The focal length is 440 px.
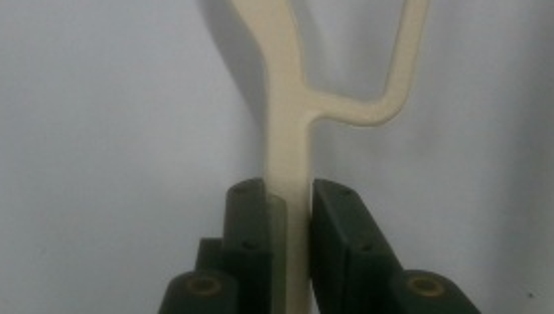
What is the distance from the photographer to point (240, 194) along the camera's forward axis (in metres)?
0.092

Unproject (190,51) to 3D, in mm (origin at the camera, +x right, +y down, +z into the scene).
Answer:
(-28, -33, 139)

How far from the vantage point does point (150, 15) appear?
14.1cm

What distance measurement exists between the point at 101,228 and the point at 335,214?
78mm

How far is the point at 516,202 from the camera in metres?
0.134

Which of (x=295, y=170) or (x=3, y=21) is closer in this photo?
(x=295, y=170)

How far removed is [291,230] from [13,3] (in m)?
0.121

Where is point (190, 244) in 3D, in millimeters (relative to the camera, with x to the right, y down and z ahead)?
(-26, 26, 127)

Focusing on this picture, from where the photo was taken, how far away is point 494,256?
0.130 m

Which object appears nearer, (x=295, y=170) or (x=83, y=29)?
(x=295, y=170)

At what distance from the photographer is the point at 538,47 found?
14.4 centimetres

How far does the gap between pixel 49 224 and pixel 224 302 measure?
0.291 feet

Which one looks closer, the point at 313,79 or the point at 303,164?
the point at 303,164

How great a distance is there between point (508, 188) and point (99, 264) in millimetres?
124

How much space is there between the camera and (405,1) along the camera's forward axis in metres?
0.144

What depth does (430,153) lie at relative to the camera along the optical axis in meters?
0.136

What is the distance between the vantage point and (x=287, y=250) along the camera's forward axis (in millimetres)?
91

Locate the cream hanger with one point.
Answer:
[285,133]
